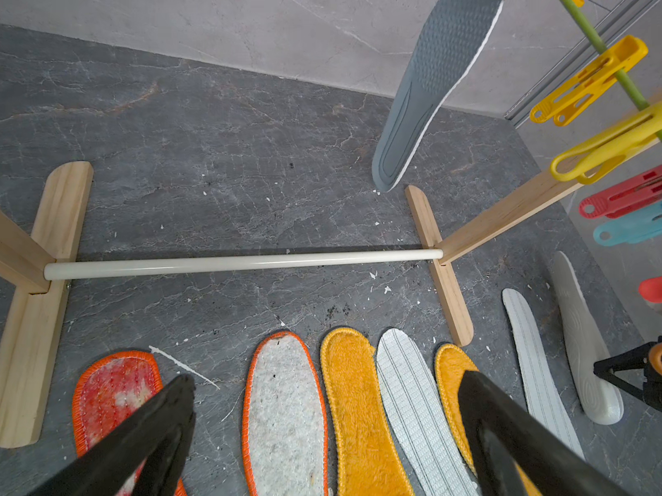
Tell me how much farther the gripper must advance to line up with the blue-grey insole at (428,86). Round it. 26 centimetres
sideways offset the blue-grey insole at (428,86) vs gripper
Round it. 10 centimetres to the right
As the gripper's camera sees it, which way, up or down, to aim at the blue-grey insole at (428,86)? up
